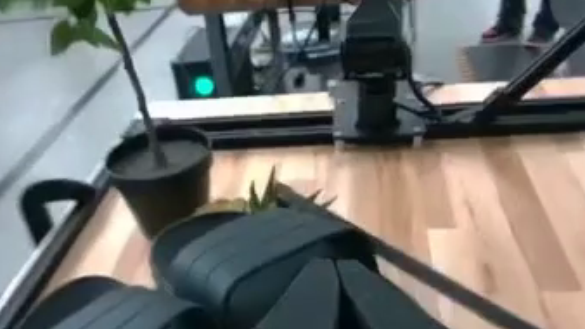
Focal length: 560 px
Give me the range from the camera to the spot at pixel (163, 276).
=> That's 12.7 in.
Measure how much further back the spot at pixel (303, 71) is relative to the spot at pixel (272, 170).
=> It's 78.8 in farther away.
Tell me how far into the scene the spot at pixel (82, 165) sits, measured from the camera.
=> Somewhere near 109.4 in.
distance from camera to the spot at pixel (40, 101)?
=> Close to 141.9 in.
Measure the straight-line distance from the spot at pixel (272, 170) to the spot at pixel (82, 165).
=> ~88.9 in
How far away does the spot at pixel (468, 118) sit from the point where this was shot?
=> It's 30.9 in away.
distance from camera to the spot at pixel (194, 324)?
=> It's 9.9 in away.
